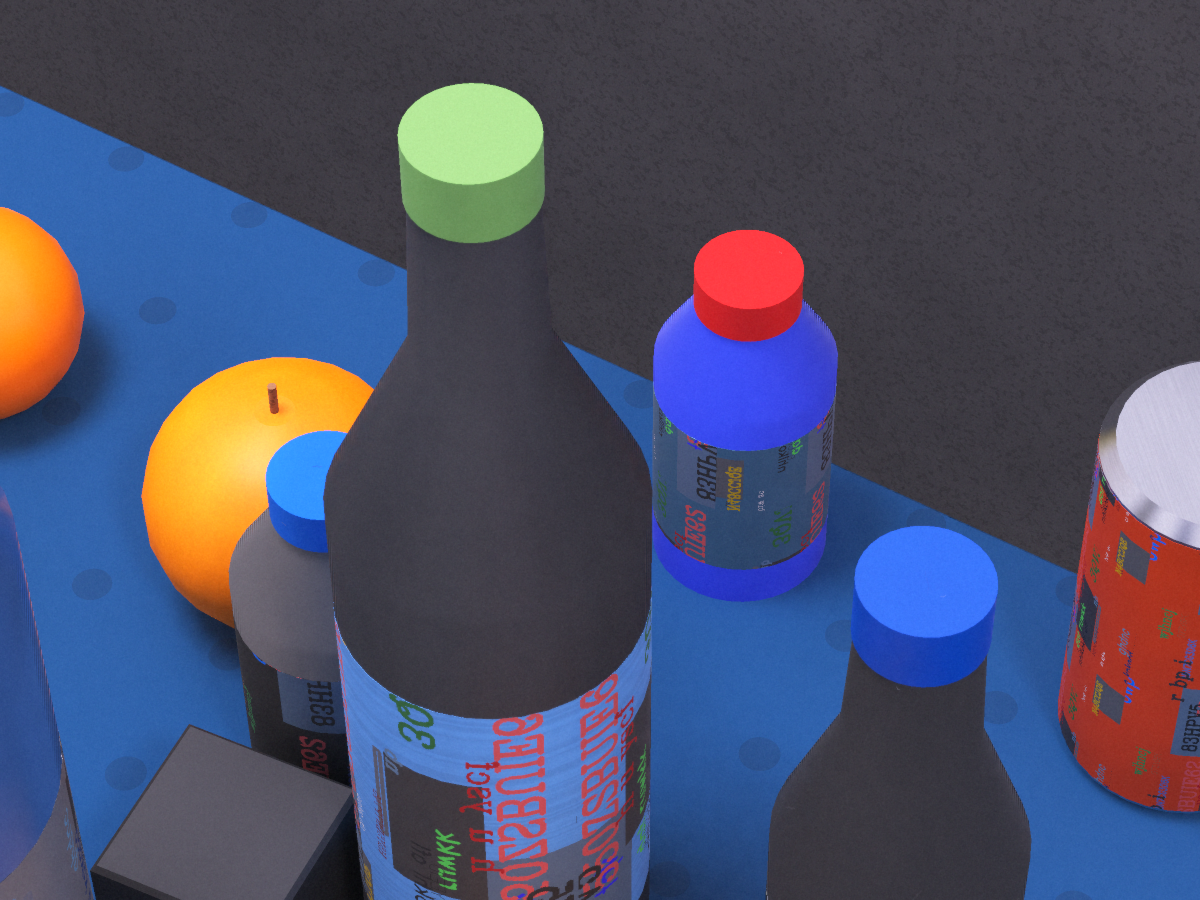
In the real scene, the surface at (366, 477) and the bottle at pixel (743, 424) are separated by 20.2 cm, point to point.
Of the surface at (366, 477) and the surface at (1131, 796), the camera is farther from the surface at (1131, 796).
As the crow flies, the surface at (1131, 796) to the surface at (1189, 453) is 11.8 cm.
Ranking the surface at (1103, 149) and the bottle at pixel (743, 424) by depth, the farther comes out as the surface at (1103, 149).
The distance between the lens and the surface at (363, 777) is 85.7 cm.
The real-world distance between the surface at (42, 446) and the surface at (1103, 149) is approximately 43.1 cm.
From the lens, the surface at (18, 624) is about 73.9 cm away.
